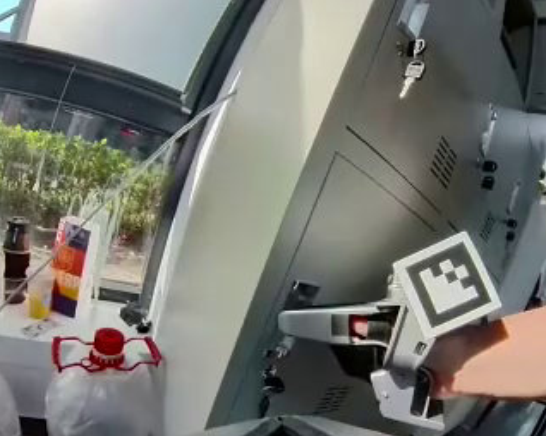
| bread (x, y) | not found |
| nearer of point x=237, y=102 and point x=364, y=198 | point x=364, y=198 |
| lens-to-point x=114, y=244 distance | 858 mm |
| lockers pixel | x=375, y=138 |
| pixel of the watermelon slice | not visible |
